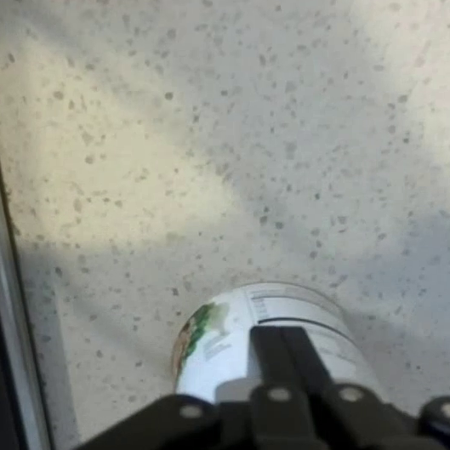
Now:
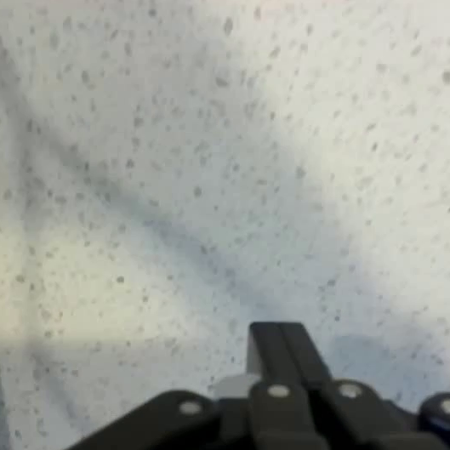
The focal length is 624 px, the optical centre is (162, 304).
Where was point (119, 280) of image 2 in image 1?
[167, 98]
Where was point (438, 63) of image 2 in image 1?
out of view
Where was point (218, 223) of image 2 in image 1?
[280, 29]
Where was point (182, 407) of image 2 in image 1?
on the gripper
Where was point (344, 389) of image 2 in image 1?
on the gripper
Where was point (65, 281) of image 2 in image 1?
[107, 100]
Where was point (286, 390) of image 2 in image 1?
on the gripper
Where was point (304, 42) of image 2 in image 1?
out of view
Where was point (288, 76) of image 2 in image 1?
out of view
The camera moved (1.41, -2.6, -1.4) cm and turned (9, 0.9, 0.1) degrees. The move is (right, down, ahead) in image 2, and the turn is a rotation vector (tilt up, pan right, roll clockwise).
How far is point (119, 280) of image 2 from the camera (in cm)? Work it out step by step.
Match in image 1: (167, 98)
Lens distortion: small
Without the rotation = (167, 98) rotated by (-9, -0.9, -0.1) degrees = (157, 202)
Shift in y = 202 − 280 = -78 px
Pixels from centre = 202 − 304 = -102 px
Depth = (focal length × move down − pixels from centre × move ahead) / shift = (624 × (-2.6) − (-102) × (-1.4)) / (-78) = (-1622.4 − 142.8) / (-78) = -1765.2 / (-78) = 22.6 cm
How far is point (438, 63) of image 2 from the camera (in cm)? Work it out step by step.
Match in image 1: out of view, so can't triangulate
Depth ≈ 20.7 cm
